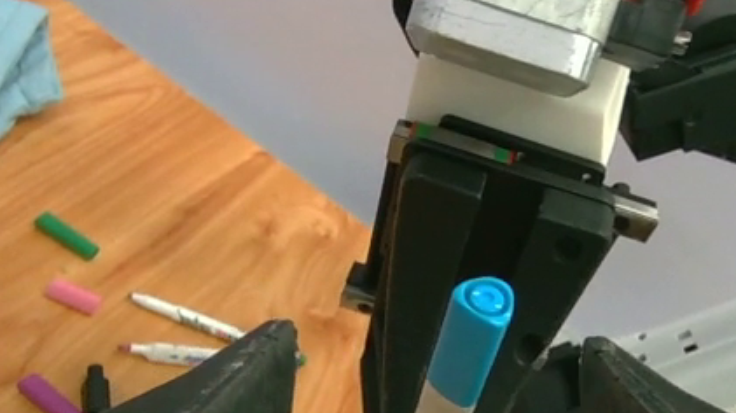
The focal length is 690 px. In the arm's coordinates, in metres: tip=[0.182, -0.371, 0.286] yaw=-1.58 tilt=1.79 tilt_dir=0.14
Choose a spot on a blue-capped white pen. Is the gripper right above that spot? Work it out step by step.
Blue-capped white pen: pixel (479, 314)
Spot straight below the gripper: (434, 344)
Error right in the image ~ -0.002 m
Error up in the image ~ -0.010 m, ignoring height (the point only appears above the landing spot because of the viewpoint)
Image right, in the arm's axes = (cos(yaw), sin(yaw)) = (cos(-1.58), sin(-1.58)) = (-0.009, -1.000)
Image up, in the arm's axes = (-sin(yaw), cos(yaw)) = (1.000, -0.009)
Move = error right * image right + error up * image up = -0.002 * (-0.009, -1.000) + (-0.010) * (1.000, -0.009) = (-0.010, 0.002) m
Target = tip + move = (0.182, -0.371) + (-0.010, 0.002) = (0.172, -0.369) m
Distance to move = sqrt((-0.010)**2 + 0.002**2) = 0.010 m
Lined up (within 0.02 m)? 0.010 < 0.02, so yes
